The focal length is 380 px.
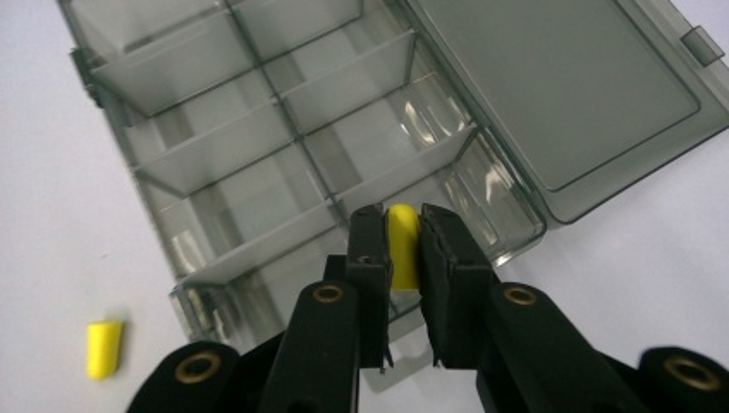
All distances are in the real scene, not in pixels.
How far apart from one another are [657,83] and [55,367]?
1.055 ft

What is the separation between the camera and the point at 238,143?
0.163 meters

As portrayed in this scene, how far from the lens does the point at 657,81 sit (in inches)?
7.52

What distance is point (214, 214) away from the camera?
18.2 centimetres

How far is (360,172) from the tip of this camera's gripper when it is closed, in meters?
0.076

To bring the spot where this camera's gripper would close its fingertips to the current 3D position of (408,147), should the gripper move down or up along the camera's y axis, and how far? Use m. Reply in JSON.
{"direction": "up", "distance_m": 0.036}

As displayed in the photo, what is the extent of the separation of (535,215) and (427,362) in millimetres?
79

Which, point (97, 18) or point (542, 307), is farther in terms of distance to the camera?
point (97, 18)

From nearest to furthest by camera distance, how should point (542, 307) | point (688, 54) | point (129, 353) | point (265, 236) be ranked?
point (542, 307) < point (265, 236) < point (129, 353) < point (688, 54)

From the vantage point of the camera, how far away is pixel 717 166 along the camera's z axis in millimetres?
182

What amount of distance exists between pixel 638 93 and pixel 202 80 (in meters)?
0.222

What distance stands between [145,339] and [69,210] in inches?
3.00

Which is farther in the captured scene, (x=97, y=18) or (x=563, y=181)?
(x=97, y=18)

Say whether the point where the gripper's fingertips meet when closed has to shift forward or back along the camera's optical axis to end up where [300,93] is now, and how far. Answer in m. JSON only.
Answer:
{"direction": "forward", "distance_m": 0.041}

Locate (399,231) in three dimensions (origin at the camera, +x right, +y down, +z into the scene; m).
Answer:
(0.008, 0.006, 0.088)

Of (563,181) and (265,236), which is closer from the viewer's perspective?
(265,236)

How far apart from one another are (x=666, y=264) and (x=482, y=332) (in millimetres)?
161

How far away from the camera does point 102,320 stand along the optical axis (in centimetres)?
17.2

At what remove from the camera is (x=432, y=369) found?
0.544 feet

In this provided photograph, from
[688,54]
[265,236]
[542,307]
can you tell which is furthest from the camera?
[688,54]

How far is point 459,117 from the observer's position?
18.9 cm

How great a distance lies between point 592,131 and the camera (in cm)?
18.6

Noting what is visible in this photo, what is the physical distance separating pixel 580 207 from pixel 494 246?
0.046 meters

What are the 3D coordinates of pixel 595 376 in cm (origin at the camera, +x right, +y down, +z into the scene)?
(2.9, 2.1, 4.7)

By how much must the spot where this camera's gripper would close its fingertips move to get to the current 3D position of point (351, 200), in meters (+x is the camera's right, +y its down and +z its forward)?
(-0.014, -0.009, 0.036)

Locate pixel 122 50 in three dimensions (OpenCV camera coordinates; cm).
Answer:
(-13.2, -8.5, 20.3)

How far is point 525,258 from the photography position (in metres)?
0.176
